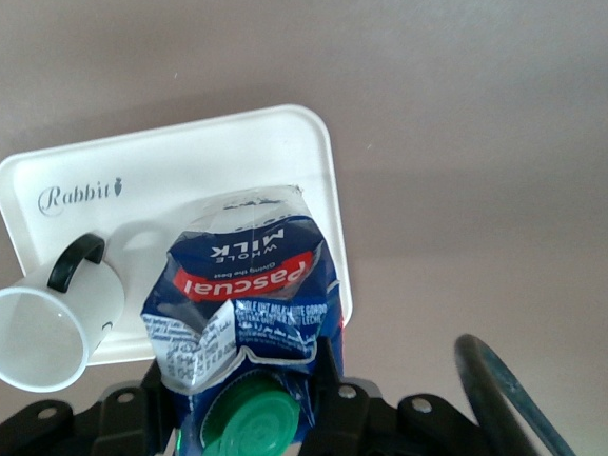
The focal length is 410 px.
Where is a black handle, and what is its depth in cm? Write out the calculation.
Position in the image: (86, 248)
Opposite edges: (47, 285), (101, 238)
Span in pixels = √((101 − 47)² + (285 − 238)²) = 72 px
Real span ≈ 5.7 cm
Distance = focal length × real span ÷ span in pixels = 410 × 5.7 ÷ 72 = 32.5 cm
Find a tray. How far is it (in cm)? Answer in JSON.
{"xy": [131, 187], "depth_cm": 36.9}
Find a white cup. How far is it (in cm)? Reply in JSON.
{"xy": [37, 330], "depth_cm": 37.5}
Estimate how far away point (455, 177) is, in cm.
35.2
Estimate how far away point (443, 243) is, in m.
0.369
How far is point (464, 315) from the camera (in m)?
0.388
